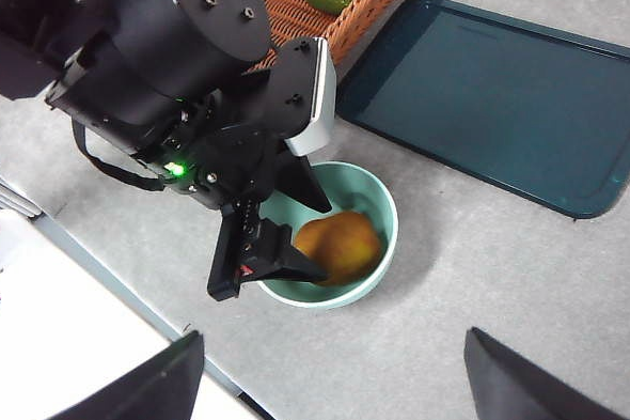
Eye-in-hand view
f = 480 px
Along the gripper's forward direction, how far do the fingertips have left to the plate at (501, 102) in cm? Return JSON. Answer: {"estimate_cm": 33.3}
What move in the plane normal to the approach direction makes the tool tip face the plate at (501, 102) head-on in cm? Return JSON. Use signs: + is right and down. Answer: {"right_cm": 14.7, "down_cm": -2.3}
